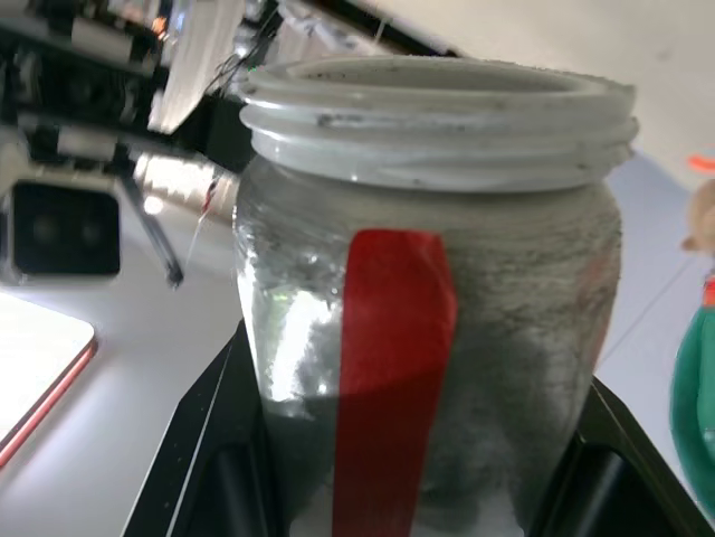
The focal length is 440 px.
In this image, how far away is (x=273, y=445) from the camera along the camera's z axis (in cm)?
6.3

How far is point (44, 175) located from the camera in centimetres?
16.7

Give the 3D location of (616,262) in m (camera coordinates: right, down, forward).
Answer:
(0.037, -0.001, 0.063)

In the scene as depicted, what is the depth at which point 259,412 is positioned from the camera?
2.46 inches

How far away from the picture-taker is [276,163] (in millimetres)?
61

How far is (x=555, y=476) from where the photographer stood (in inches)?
2.49

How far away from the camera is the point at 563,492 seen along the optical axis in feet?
0.209

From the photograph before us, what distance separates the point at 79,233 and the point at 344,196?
0.167 m

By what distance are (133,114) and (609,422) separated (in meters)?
0.189

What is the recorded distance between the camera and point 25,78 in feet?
0.511

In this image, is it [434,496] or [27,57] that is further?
[27,57]

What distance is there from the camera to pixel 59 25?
0.518ft

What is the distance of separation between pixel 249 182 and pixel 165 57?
147mm

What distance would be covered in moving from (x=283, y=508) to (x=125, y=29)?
17.9 centimetres

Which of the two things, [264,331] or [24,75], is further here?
[24,75]

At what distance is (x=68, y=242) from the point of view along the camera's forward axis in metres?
0.178

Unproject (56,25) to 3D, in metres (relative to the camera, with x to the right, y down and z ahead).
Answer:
(-0.109, -0.089, 0.157)

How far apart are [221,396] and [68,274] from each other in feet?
0.501

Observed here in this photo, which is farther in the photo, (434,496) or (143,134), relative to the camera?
(143,134)

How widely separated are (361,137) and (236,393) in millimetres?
40

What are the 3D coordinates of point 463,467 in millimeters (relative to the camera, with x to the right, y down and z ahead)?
(14, 26, 58)
